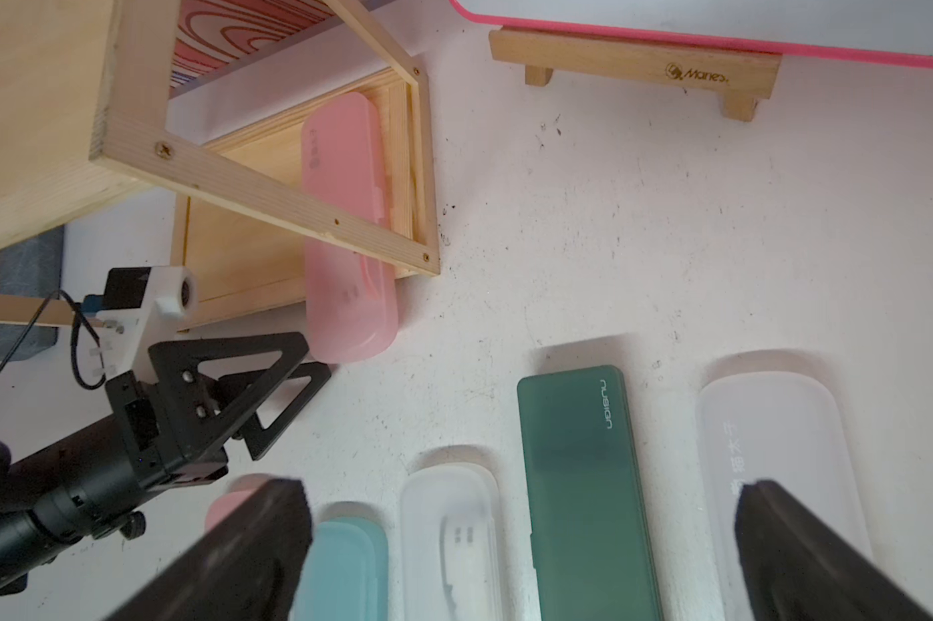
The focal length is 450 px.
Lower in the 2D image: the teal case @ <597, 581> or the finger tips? The teal case @ <597, 581>.
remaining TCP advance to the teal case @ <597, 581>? 9.1 cm.
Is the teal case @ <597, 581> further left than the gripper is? No.
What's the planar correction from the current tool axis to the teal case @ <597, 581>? Right: 3.9 cm and down: 18.8 cm.
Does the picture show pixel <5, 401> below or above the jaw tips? Above.
